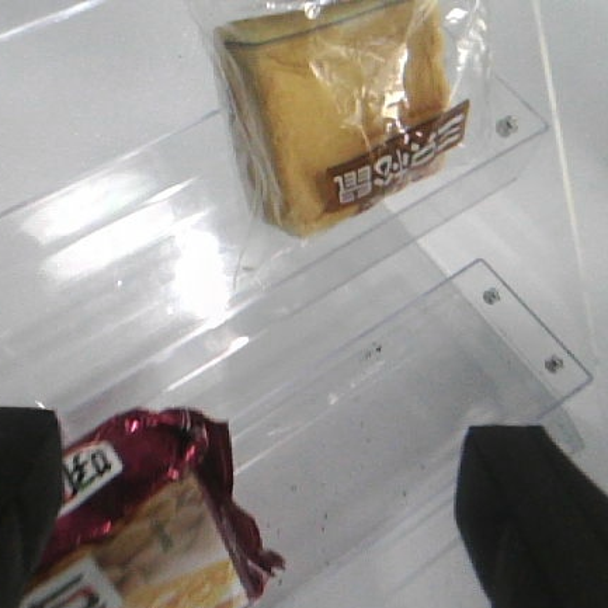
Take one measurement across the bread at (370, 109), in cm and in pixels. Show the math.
Physical size ≈ 7.6 cm
Opposite edges: (233, 134), (449, 96)
Apparent size = √((449 − 233)² + (134 − 96)²) = 219 px
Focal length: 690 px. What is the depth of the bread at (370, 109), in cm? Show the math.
Depth = focal length × physical size / apparent size = 690 × 7.6 / 219 = 23.9 cm
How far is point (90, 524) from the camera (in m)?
0.196
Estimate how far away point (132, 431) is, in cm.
21.2
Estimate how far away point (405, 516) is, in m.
0.323
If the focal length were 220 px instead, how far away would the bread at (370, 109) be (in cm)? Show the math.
Depth = focal length × physical size / apparent size = 220 × 7.6 / 219 = 7.6 cm
